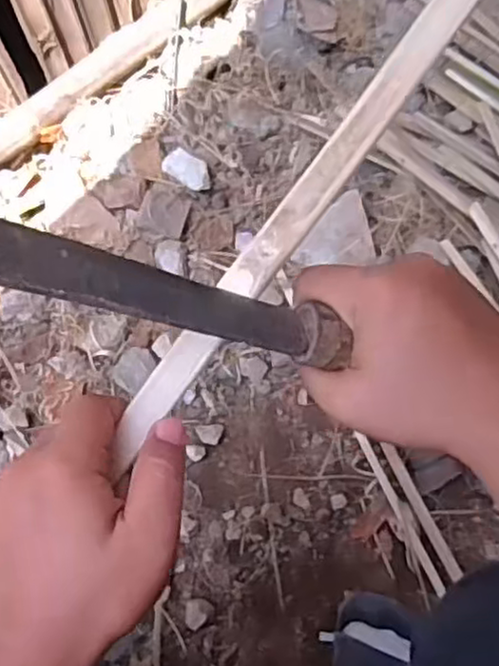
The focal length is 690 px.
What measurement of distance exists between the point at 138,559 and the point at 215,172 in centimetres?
65.9

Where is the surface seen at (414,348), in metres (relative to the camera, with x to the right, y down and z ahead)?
(0.075, 0.008, 0.326)

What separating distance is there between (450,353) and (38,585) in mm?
211

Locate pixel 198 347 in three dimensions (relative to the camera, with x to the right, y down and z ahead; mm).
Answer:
(-27, 8, 347)

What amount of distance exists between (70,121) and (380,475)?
0.566 meters

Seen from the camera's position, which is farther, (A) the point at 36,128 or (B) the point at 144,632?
(A) the point at 36,128

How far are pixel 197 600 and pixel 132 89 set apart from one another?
2.075 ft

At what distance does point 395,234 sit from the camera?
86.8 cm

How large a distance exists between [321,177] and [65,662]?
0.249 meters

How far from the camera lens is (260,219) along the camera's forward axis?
89.9cm

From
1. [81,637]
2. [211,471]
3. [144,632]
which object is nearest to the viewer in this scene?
[81,637]

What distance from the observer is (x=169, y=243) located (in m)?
0.859

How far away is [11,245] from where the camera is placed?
280 mm

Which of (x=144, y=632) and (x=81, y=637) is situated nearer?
(x=81, y=637)

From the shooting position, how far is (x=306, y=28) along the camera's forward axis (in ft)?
3.251

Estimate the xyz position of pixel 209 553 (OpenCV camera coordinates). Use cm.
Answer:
(-4.7, 24.6, 75.8)

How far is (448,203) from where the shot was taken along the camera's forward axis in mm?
845

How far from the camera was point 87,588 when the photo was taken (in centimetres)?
29.2

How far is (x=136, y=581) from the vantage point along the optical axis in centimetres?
29.7

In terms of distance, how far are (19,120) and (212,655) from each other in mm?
656

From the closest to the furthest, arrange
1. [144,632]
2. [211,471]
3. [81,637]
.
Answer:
1. [81,637]
2. [144,632]
3. [211,471]

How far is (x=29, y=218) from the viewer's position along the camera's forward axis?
83.9 centimetres
